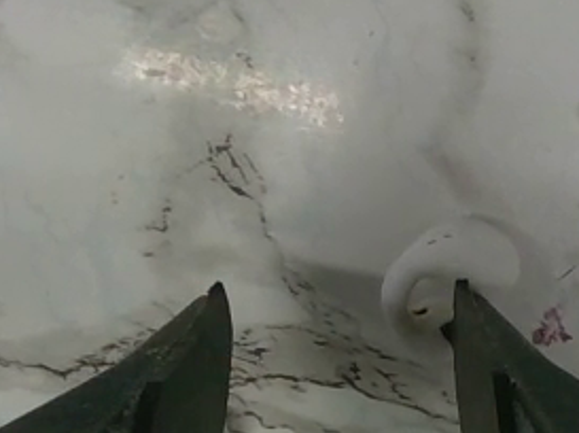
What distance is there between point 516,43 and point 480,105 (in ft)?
0.041

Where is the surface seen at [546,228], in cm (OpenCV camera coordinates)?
(4.7, 0.2, 15.0)

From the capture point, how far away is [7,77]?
17.3 centimetres

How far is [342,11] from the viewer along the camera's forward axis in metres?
0.147

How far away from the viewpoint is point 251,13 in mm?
153

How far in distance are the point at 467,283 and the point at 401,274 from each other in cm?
1.3

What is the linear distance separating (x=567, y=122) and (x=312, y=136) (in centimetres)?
4.7

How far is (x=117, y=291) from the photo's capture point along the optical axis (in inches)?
7.25

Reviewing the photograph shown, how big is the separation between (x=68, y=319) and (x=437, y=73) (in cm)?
10.0

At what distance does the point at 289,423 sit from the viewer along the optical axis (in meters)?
0.183

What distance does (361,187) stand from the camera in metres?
0.158

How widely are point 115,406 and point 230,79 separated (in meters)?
0.078

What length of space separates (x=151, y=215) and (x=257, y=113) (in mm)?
33

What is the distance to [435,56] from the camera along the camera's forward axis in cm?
14.5

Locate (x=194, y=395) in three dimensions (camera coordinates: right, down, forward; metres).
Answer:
(-0.013, 0.025, 0.120)

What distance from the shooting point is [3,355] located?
20.1cm

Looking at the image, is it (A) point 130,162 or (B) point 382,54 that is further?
(A) point 130,162

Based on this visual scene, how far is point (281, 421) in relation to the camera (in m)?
0.184

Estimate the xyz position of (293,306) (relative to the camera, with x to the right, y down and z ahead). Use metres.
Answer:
(0.001, 0.018, 0.172)
